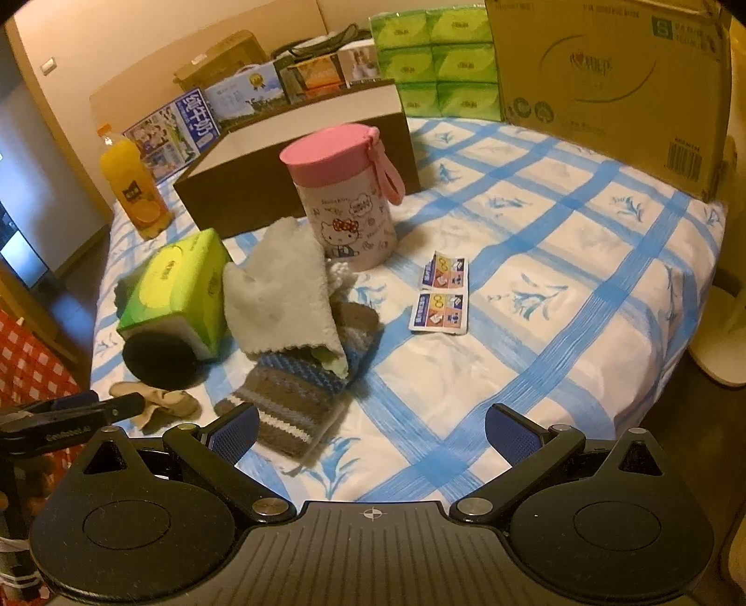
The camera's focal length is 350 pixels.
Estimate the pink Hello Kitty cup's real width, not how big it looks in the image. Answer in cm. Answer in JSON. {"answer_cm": 9.9}
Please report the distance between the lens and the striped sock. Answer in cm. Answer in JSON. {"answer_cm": 25.0}
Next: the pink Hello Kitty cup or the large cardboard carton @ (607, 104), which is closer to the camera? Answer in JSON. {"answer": "pink Hello Kitty cup"}
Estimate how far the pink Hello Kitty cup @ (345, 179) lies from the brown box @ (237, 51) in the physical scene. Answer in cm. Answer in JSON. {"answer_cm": 157.4}
